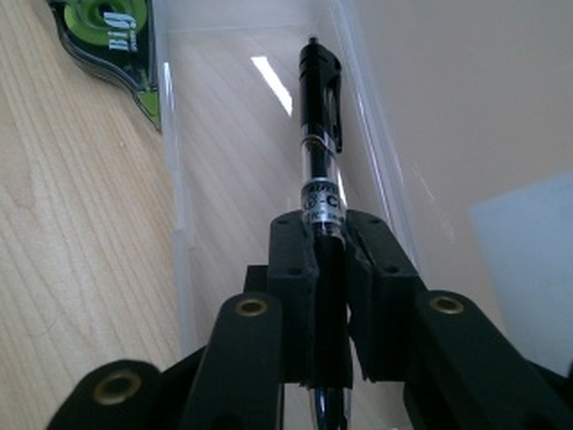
Q: Taking depth into account, what's the distance between the pen located at column 321, row 135 and the tape dispenser located at column 110, row 34? Measure in centimeters. No need to be exact. Tell me briefly.
A: Approximately 10 cm.
Q: Tell me the distance from the viewpoint to the tape dispenser located at column 110, row 34. Measure in centimeters. No need to be exact. Tell me briefly.
A: Looks like 15 cm.
Q: Give me the range from the camera to the surface at column 94, row 97. Measure in centimeters. No need to be exact. Tell me briefly.
A: About 16 cm.
Q: Work out how far the pouch located at column 493, row 162 is from the surface at column 353, row 205. Measure in centimeters. No need to be exact. Tell me briefly.
A: 7 cm or so.
